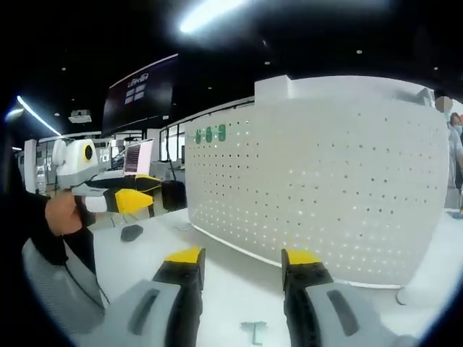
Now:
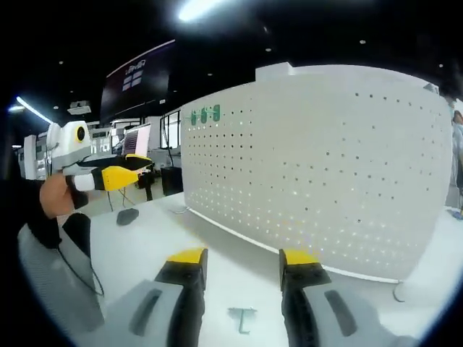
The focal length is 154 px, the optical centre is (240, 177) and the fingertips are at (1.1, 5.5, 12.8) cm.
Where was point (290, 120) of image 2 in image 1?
[294, 142]
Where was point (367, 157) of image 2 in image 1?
[368, 177]
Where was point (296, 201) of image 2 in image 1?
[302, 220]
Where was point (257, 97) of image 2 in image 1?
[262, 119]
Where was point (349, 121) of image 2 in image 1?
[350, 143]
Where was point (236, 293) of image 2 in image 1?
[246, 307]
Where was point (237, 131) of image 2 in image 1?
[243, 152]
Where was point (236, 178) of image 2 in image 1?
[242, 197]
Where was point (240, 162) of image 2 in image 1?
[246, 182]
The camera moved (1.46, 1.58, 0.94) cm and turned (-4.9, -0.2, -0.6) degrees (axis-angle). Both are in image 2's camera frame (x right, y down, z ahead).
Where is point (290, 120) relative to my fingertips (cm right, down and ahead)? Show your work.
In image 1: (294, 142)
Lens distortion: small
Corrected for the turn = (294, 142) rotated by (4.9, 0.2, 0.6) degrees = (296, 128)
Parallax in y = 128 - 120 = 8 px, too small to triangulate
Depth by eye ≈ 24.6 cm
Right of the camera ≈ 8.7 cm
Down from the camera ≈ -10.1 cm
From the fingertips = (right, down, depth) - fingertips = (8.7, -10.1, 24.6) - (1.1, 5.5, 12.8) = (7.6, -15.6, 11.8) cm
Between the fingers? no
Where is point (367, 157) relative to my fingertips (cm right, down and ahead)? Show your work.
In image 1: (368, 177)
Lens distortion: too large to triangulate
Depth by eye ≈ 17.3 cm
Right of the camera ≈ 19.3 cm
Down from the camera ≈ -3.0 cm
From the fingertips = (right, down, depth) - fingertips = (19.3, -3.0, 17.3) - (1.1, 5.5, 12.8) = (18.2, -8.5, 4.5) cm
Between the fingers? no
